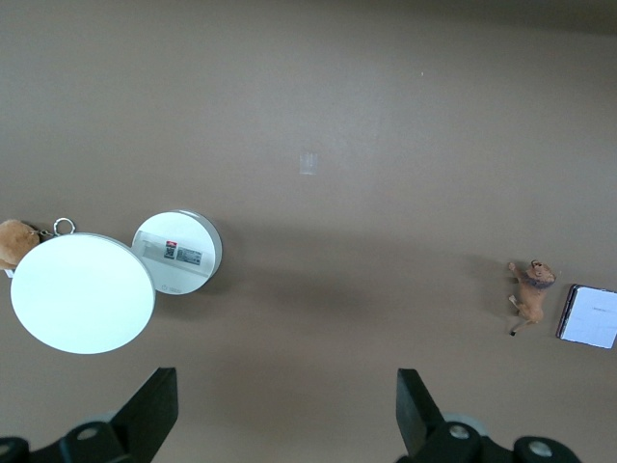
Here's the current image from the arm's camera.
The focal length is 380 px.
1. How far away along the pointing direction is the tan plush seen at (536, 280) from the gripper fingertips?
0.324 m
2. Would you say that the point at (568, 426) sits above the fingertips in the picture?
no
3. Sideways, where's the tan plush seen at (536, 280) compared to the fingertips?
0.306 m right
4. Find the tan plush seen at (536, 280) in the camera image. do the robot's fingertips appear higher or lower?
lower
